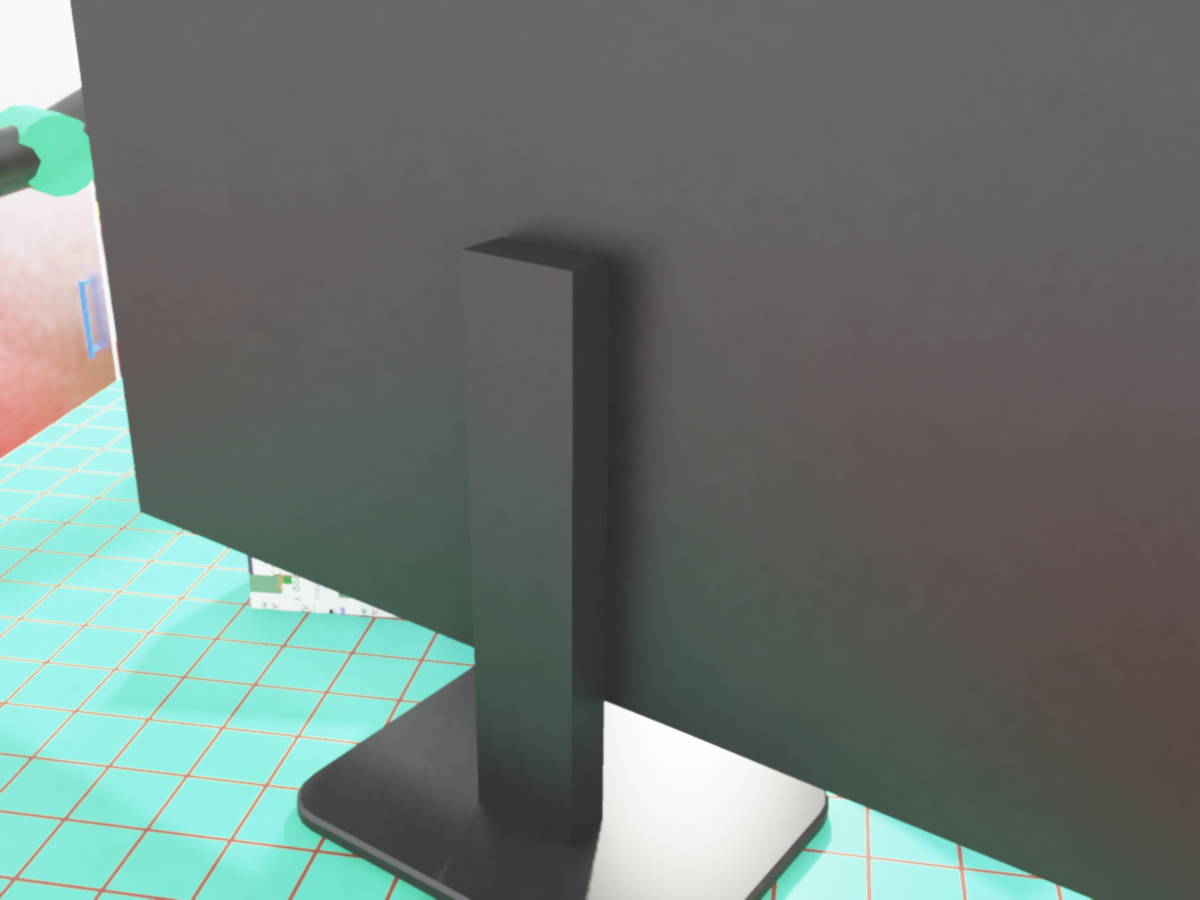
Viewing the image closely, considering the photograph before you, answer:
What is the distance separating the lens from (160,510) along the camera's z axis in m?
0.764

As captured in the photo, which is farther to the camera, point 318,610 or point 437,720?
point 318,610

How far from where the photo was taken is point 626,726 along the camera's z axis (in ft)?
2.280

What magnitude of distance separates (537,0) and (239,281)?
0.771 ft

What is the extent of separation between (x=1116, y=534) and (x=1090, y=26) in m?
0.161

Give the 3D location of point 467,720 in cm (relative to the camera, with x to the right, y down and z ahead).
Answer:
(-6.9, 14.2, 69.9)

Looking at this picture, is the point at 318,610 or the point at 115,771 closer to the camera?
the point at 115,771

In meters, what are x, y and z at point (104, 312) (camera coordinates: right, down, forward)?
(-0.918, -0.255, 2.469)

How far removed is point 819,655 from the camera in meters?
0.524

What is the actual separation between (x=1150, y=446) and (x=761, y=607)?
0.169 m

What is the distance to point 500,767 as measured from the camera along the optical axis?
618 millimetres

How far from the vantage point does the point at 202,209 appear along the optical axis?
658mm

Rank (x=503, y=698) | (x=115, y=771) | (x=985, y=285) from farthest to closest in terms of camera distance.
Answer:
1. (x=115, y=771)
2. (x=503, y=698)
3. (x=985, y=285)

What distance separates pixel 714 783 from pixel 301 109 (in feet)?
1.221

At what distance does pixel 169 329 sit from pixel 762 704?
14.70 inches

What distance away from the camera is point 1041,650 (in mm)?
467

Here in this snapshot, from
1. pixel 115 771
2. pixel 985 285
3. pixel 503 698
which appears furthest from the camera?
pixel 115 771

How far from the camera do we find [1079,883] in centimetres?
48.8

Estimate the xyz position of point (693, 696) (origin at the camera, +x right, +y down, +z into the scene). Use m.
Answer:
(0.040, 0.105, 0.570)

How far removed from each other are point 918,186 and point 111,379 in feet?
7.617

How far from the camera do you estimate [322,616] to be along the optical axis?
81.6 cm

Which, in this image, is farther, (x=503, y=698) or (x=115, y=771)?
(x=115, y=771)

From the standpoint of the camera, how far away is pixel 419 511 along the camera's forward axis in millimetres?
635
